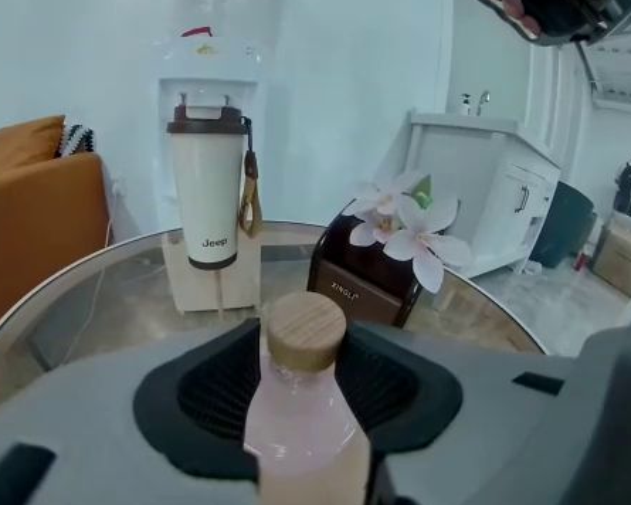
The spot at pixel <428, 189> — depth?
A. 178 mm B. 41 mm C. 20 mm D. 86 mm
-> A.
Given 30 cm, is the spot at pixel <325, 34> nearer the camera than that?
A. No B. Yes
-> A.
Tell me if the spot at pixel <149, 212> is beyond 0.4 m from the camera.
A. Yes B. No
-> A.
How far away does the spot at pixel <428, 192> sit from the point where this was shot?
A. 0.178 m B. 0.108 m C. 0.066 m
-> A.
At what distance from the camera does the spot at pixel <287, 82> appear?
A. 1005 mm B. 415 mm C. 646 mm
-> C.
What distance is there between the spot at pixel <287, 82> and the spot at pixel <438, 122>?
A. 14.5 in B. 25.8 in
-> B.
